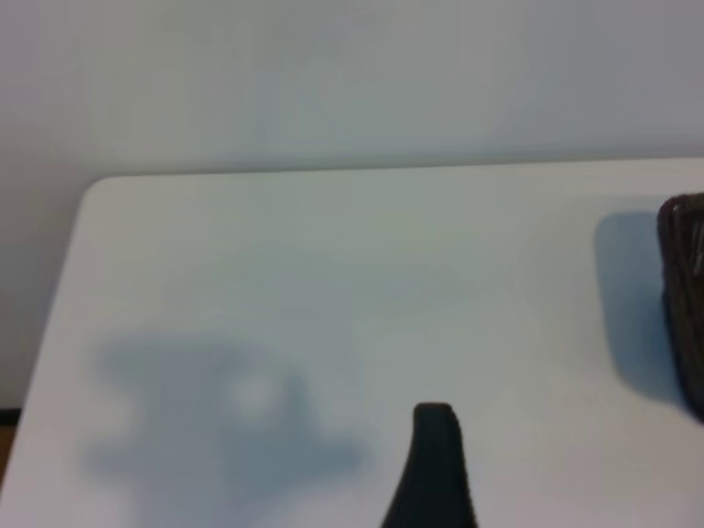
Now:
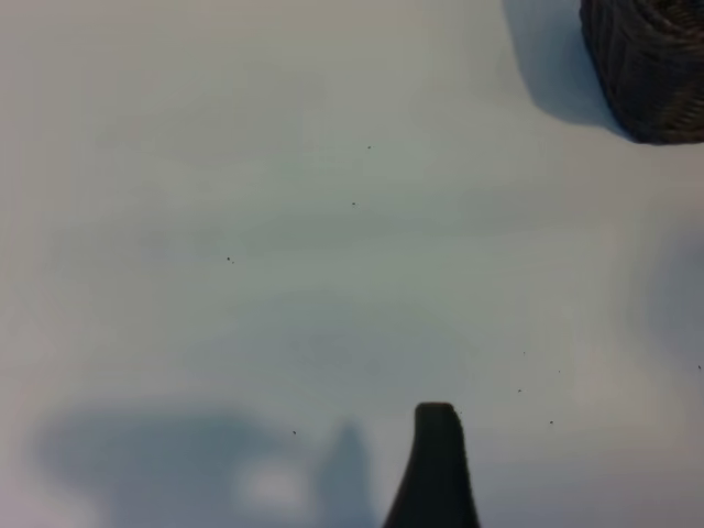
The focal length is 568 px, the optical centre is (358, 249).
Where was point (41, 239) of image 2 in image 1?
[194, 441]
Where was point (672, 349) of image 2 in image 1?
out of view
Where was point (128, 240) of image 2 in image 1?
[255, 449]
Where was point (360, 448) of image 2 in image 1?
out of view
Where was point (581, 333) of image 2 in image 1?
out of view
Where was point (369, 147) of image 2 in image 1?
[443, 384]
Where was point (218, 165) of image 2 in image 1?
[325, 387]
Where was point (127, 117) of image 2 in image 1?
[259, 333]
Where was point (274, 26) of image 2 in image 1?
[376, 254]
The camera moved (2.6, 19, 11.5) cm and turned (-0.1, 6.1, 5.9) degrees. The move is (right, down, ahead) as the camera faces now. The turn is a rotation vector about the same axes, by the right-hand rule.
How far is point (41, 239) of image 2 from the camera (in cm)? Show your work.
Same point in image 1: (194, 441)
Lens distortion: small
Corrected for the turn = (194, 441) rotated by (0.1, -6.1, -5.9) degrees = (148, 466)
Disparity in y = 466 − 239 = 227 px
Pixels from centre = 466 − 249 = 217 px
Depth = (focal length × move down − pixels from centre × move ahead) ÷ disparity = (568 × 19 − 217 × 11.5) ÷ 227 = (10792 − 2495.5) ÷ 227 = 8296.5 ÷ 227 = 36.5 cm
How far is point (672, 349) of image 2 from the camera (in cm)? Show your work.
Same point in image 1: out of view, so can't triangulate
Depth by eye ≈ 34.3 cm
